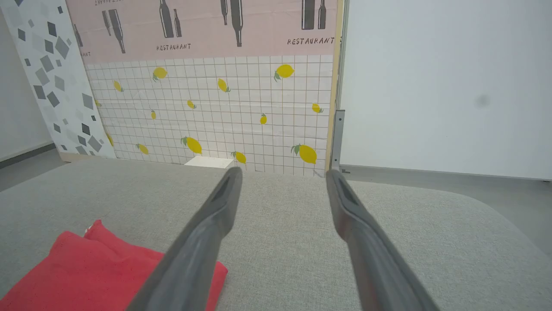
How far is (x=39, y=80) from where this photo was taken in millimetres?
1194

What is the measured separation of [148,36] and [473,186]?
1677 millimetres

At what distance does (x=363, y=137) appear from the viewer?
3.508 ft

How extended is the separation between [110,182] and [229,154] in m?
0.63

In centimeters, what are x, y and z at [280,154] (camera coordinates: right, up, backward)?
(1.5, -0.2, -100.9)

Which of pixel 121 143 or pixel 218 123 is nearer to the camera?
pixel 218 123

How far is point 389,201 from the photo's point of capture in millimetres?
392

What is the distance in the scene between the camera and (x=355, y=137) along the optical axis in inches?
42.43

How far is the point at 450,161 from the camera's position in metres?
1.01

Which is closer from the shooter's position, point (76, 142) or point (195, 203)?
point (195, 203)

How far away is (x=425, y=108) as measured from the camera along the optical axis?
0.95 metres

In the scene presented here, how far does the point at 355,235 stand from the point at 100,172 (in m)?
0.64

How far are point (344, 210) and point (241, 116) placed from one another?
0.94 meters

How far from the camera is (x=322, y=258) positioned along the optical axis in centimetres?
27.4

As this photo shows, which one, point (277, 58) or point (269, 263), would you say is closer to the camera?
point (269, 263)

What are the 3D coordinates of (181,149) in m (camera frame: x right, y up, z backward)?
(-0.511, 0.028, -1.143)

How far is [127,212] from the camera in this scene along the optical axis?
359 mm
